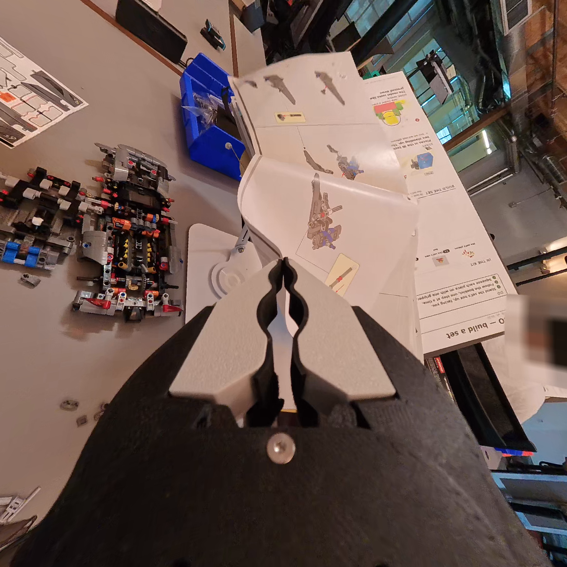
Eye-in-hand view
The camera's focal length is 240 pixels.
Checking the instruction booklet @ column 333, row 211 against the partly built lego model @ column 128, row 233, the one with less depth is the instruction booklet.
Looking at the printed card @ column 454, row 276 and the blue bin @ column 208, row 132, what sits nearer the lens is the printed card.
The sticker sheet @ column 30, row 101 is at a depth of 0.336 m.
